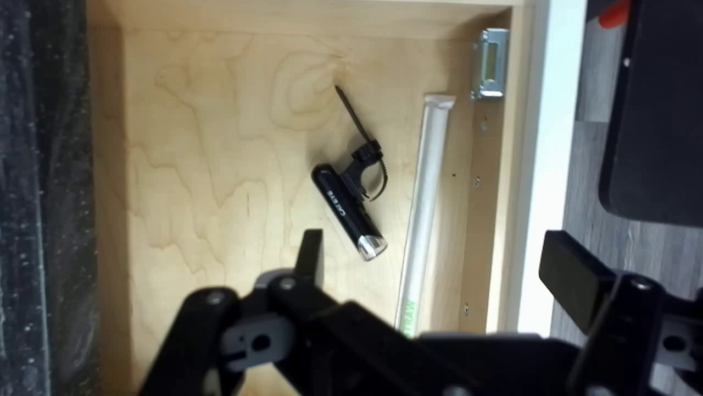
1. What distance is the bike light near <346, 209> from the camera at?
~12.3in
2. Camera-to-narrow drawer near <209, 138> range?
~13.9in
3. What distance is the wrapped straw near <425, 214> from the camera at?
~13.3in
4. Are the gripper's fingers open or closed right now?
The gripper is open.
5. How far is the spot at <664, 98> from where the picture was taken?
~11.0in
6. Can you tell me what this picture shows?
A robot gripper is above an open wooden drawer that holds a black bike light with a strap and a straw in a paper wrapper.
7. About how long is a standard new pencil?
A standard new pencil is about 19 centimetres long.
